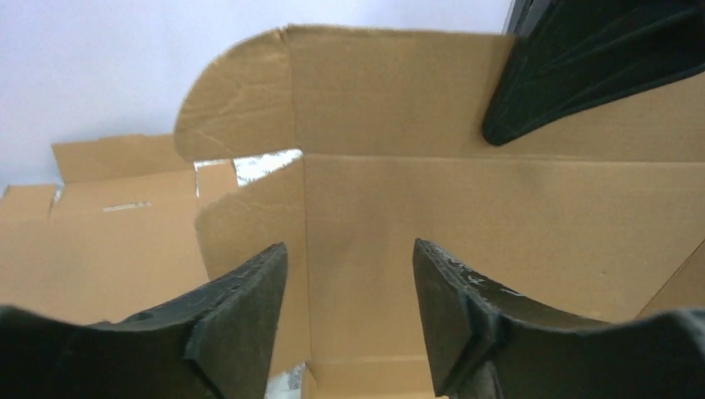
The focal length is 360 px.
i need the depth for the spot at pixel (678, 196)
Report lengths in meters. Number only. 0.200
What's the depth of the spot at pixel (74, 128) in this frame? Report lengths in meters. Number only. 0.487
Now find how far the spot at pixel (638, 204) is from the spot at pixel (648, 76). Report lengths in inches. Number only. 4.0
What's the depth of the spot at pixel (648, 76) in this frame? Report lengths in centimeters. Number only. 12.9
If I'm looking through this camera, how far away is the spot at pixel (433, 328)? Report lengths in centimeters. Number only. 10.8
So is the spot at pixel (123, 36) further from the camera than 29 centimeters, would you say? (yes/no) Yes
